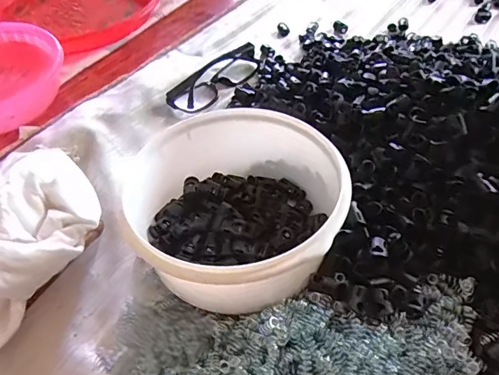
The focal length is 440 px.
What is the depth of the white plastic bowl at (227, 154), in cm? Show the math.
Edges: (120, 210), (349, 210)
Physical size ≈ 17.9 cm
Size in pixels = 349 - 120 = 229 px
Depth = focal length × physical size / size in pixels = 440 × 17.9 / 229 = 34.4 cm
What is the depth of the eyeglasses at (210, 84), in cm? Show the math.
Edges: (168, 106), (254, 46)
Physical size ≈ 12.1 cm
Size in pixels = √((254 - 168)² + (106 - 46)²) = 105 px
Depth = focal length × physical size / size in pixels = 440 × 12.1 / 105 = 50.7 cm
